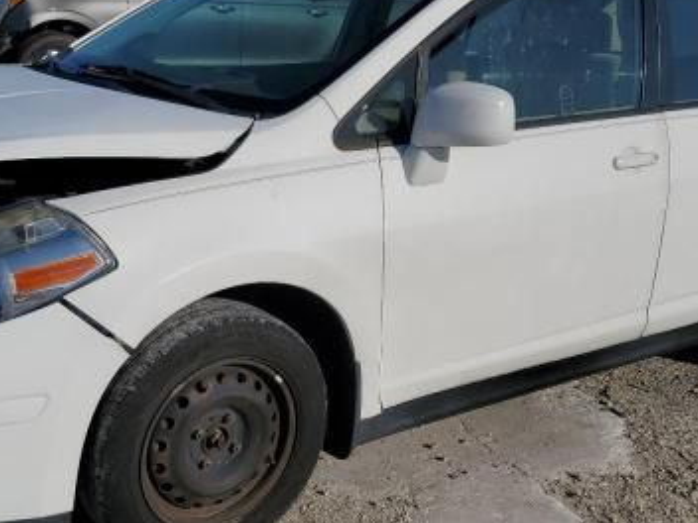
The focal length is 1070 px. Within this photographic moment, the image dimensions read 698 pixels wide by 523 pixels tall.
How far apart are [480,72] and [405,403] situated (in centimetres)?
106

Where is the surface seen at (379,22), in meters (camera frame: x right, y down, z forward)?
(0.10, -0.75, 3.40)

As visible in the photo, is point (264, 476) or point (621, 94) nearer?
point (264, 476)

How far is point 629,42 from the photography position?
383cm

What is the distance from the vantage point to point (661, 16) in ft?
12.9

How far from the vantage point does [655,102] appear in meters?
3.85

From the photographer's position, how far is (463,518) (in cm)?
337

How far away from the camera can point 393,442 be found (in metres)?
3.86

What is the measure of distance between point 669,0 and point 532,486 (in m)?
1.82

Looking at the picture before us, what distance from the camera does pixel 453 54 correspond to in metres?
3.30

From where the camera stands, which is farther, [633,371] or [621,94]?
[633,371]

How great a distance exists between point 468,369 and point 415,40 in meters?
1.03

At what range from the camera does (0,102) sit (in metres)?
3.16

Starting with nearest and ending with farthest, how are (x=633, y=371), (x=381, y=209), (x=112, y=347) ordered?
1. (x=112, y=347)
2. (x=381, y=209)
3. (x=633, y=371)

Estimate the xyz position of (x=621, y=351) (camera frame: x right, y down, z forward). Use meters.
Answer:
(1.00, 0.33, 3.95)

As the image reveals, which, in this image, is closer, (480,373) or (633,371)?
(480,373)

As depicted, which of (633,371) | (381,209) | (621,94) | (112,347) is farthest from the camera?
(633,371)

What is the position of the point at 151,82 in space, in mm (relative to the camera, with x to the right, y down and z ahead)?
(-632, -574, 3436)

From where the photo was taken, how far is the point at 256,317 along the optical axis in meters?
2.83

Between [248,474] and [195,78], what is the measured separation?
4.26ft

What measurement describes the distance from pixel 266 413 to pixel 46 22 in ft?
25.2

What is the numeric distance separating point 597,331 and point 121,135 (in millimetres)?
1857

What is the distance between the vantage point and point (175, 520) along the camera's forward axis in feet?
9.42
